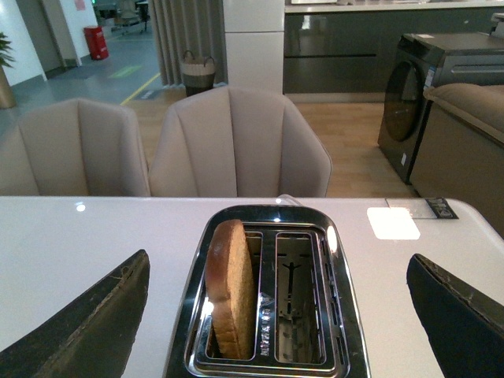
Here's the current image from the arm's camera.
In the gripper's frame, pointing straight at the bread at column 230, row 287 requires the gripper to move down.
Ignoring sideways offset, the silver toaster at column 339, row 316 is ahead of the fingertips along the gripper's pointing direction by 9 centimeters.
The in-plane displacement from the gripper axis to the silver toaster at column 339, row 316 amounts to 6 centimeters to the right and 14 centimeters down.
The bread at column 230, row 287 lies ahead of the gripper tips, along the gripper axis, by 10 centimeters.
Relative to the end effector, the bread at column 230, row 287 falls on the left.
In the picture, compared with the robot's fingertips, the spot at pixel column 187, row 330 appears lower.
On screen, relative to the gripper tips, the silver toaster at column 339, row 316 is lower.
